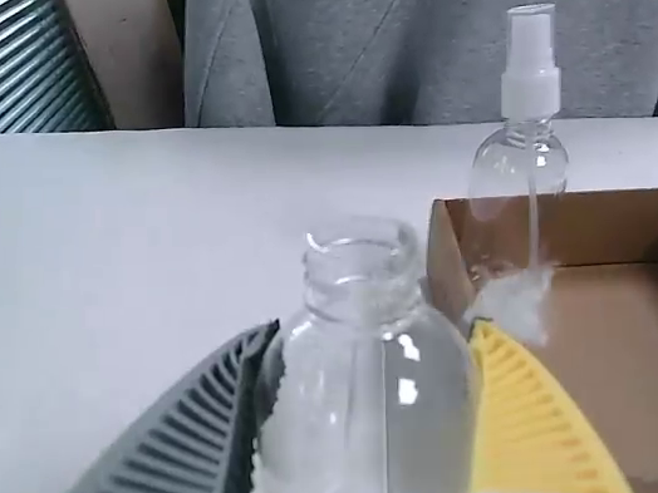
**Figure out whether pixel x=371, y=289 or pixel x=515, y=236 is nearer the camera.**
Pixel x=371, y=289.

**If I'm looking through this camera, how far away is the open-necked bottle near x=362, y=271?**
106 millimeters.

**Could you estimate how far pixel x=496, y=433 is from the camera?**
92 millimeters.

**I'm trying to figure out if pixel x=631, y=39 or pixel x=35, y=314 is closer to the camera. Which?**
Pixel x=35, y=314.

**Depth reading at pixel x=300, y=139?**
453 millimeters.

